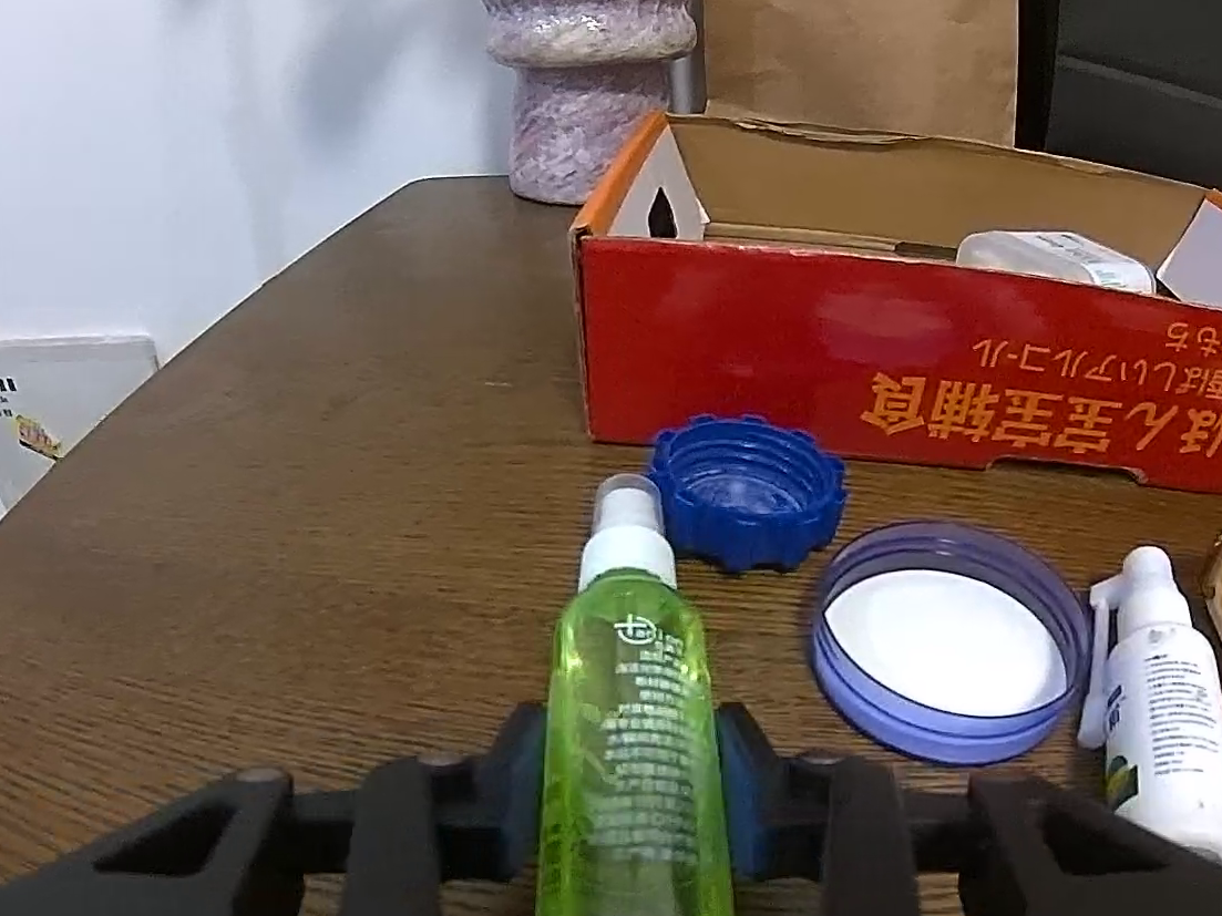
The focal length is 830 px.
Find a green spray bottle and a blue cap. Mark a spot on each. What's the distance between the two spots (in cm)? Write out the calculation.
Green spray bottle: pixel (637, 873), depth ≈ 11.5 cm
Blue cap: pixel (753, 493), depth ≈ 22.1 cm
Offset in the image plane ≈ 6.8 cm
Depth offset = 22.1 - 11.5 = 10.6 cm
Distance = √(offset in the image plane² + depth offset²) = √(6.8² + 10.6²) = 12.6 cm
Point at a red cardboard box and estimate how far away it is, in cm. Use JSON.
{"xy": [753, 268], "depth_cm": 22.1}
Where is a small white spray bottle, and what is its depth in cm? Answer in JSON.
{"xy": [1153, 702], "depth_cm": 14.4}
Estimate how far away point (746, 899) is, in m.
0.142
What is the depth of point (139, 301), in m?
0.724
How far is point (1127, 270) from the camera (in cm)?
30.9
